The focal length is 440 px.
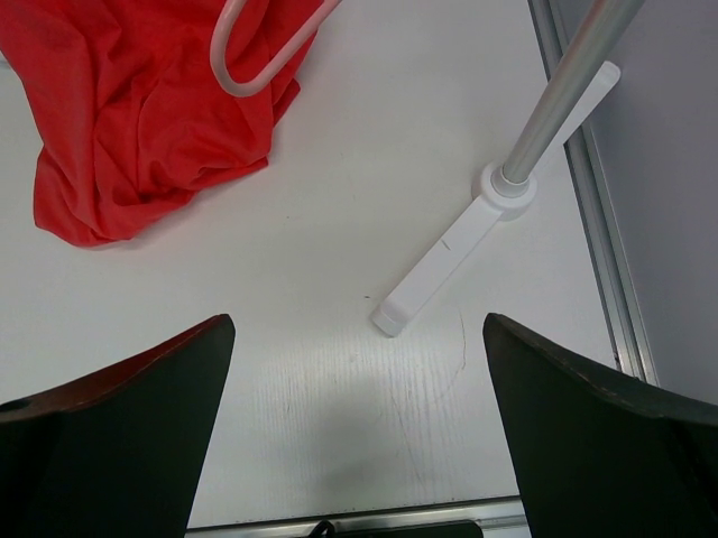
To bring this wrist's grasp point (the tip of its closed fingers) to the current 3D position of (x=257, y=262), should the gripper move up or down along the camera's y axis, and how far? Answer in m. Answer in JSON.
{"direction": "up", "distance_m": 0.029}

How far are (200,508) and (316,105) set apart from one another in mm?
404

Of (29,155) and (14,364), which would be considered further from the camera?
(29,155)

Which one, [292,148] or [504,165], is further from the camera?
[292,148]

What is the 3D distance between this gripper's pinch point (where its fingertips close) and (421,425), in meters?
0.266

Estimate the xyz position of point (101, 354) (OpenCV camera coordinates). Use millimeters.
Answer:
(-237, 73, 397)

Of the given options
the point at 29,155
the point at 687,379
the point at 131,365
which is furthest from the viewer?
the point at 29,155

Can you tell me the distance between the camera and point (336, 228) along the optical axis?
17.06 inches

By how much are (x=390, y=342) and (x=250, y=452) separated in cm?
15.5

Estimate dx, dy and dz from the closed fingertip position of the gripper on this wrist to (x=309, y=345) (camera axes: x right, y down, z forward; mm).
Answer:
(-46, 48, 252)

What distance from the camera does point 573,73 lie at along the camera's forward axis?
0.280 metres

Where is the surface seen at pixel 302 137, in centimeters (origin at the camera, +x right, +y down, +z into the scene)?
(-6.1, -14.5, 46.1)

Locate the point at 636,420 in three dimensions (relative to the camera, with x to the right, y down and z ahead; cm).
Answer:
(4.4, 2.3, 6.8)

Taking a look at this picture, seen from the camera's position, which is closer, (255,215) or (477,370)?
(477,370)

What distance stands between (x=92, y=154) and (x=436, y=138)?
1.089 feet

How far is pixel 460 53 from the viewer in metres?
0.495

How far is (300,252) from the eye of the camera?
42.6cm

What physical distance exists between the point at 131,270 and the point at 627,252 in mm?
500

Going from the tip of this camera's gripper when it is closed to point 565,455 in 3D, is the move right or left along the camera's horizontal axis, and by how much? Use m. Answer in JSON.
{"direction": "right", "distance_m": 0.045}

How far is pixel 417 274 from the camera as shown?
15.90 inches

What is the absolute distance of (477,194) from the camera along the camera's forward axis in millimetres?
432

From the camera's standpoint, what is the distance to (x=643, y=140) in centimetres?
42.6

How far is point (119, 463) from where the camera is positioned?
83 millimetres

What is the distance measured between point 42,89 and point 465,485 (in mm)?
534

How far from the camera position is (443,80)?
0.485 meters

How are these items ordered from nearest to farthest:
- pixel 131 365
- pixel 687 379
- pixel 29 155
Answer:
pixel 131 365
pixel 687 379
pixel 29 155

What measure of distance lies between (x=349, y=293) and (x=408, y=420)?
12.7cm
